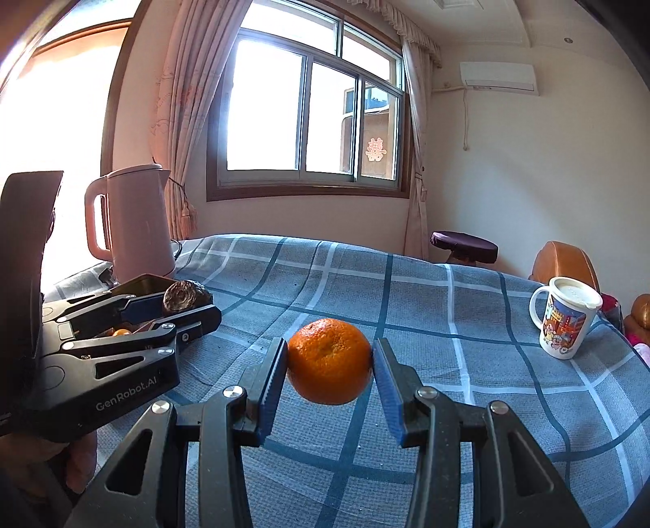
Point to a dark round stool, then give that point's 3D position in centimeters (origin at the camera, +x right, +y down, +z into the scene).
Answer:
(463,246), at (106.1, -26.1, 172.7)

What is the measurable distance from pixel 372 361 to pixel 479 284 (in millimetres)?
330

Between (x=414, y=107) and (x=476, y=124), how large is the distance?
26.04 inches

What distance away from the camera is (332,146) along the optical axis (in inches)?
64.19

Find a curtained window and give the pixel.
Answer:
[309,118]

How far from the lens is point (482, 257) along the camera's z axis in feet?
5.534

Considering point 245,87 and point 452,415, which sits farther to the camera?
point 245,87

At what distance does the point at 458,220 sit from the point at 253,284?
2380 millimetres

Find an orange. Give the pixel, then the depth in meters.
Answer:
(330, 362), 0.110 meters

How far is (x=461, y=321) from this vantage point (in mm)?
331

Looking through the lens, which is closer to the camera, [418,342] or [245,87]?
[418,342]

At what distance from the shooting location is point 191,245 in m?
0.535

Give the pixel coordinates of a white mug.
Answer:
(567, 321)

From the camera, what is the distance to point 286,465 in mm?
139

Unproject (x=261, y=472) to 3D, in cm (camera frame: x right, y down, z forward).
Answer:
(-4.6, 13.4, 13.1)

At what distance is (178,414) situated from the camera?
6.5cm

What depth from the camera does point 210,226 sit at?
3.763 ft

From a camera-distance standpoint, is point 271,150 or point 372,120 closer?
point 271,150

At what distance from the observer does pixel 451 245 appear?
1.797 metres

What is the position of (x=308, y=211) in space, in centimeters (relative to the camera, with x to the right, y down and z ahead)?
(-12.2, -43.3, 153.4)

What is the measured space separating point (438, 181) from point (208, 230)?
2.194 meters
